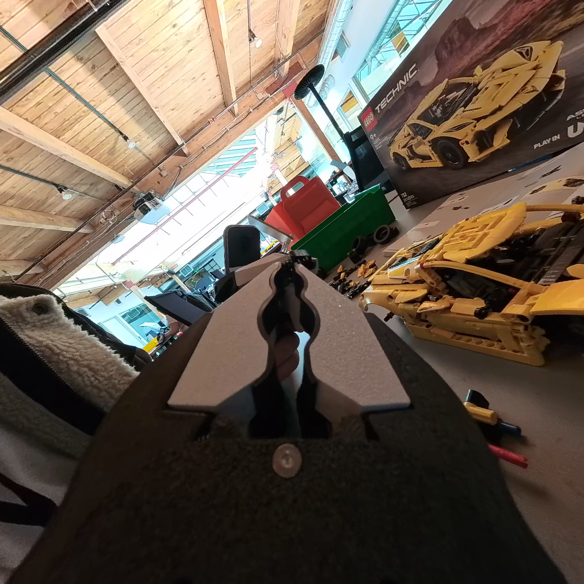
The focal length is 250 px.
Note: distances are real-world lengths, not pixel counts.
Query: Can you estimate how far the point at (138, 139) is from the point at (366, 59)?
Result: 4.48 meters
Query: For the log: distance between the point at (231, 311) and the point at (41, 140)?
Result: 4.06 meters
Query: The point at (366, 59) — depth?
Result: 4.74 meters
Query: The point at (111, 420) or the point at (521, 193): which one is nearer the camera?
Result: The point at (111, 420)
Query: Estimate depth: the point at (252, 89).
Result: 4.39 meters
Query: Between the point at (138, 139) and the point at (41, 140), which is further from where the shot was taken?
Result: The point at (138, 139)
